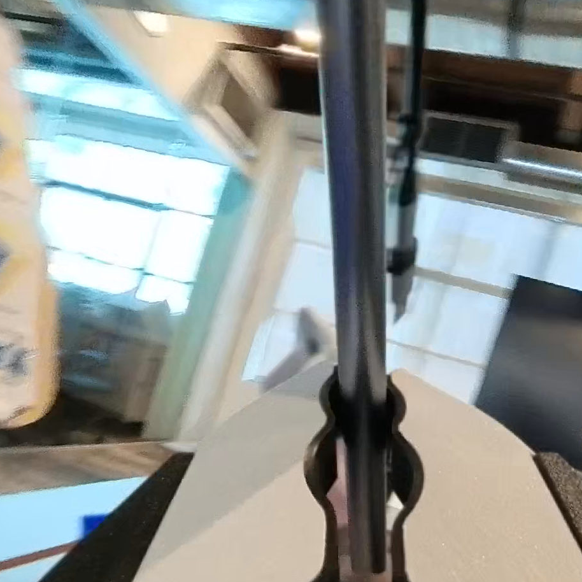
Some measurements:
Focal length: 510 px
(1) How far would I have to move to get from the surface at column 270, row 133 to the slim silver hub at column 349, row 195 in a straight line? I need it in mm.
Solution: 4990 millimeters
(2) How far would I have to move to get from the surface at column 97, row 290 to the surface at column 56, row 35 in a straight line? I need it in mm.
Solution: 1900 millimeters
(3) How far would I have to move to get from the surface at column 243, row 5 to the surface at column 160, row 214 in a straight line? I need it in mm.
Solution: 2679 millimeters
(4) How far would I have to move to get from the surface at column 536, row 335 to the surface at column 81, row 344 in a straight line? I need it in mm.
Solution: 3391 millimeters
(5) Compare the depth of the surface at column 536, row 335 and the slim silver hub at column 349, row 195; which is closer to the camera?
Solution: The slim silver hub at column 349, row 195
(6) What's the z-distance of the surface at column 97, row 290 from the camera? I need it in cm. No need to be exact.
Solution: 475 centimeters
